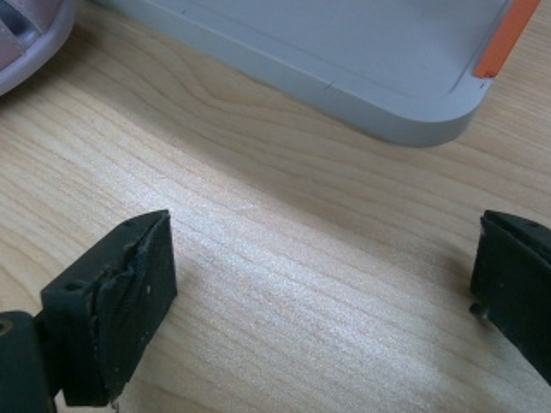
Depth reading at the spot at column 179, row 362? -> 0.094 meters or so.
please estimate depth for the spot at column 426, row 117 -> Approximately 0.112 meters.
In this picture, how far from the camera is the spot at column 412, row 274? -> 0.101 meters.
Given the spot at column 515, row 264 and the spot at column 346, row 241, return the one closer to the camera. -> The nearer one is the spot at column 515, row 264.
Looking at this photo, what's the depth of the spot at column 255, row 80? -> About 0.139 meters from the camera.
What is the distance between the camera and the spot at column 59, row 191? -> The camera is 0.119 meters from the spot at column 59, row 191.
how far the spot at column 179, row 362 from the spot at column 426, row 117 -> 0.098 meters
